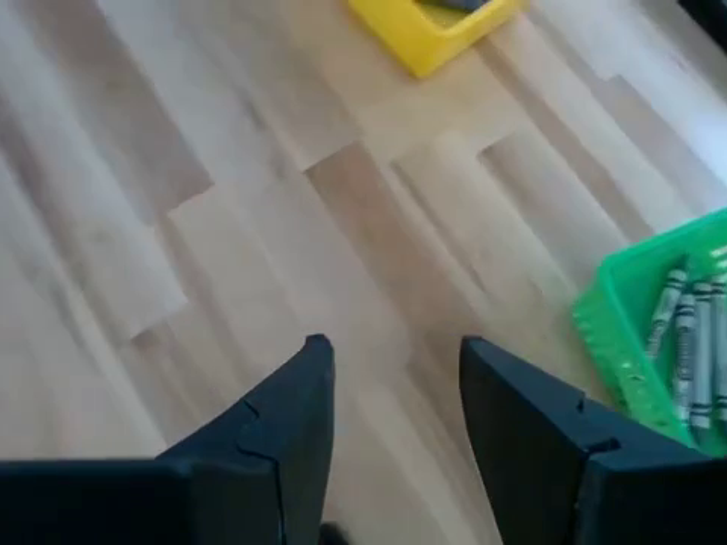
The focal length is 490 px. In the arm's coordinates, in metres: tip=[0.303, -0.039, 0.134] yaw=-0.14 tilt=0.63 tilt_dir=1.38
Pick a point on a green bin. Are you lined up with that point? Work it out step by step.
Green bin: pixel (712, 348)
Spot straight below the gripper: (369, 385)
Gap right in the image ≈ 0.184 m
Gap up in the image ≈ 0.019 m
Image right, in the arm's axes = (cos(yaw), sin(yaw)) = (cos(-0.14), sin(-0.14)) = (0.990, -0.140)
Image up, in the arm's axes = (-sin(yaw), cos(yaw)) = (0.140, 0.990)
Move = gap right * image right + gap up * image up = 0.184 * (0.990, -0.140) + 0.019 * (0.140, 0.990) = (0.185, -0.007) m
Target = tip + move = (0.303, -0.039) + (0.185, -0.007) = (0.488, -0.046) m
Distance to move = sqrt(0.185^2 + (-0.007)^2) = 0.185 m
Lined up (within 0.02 m)? 0.185 >= 0.02, so no
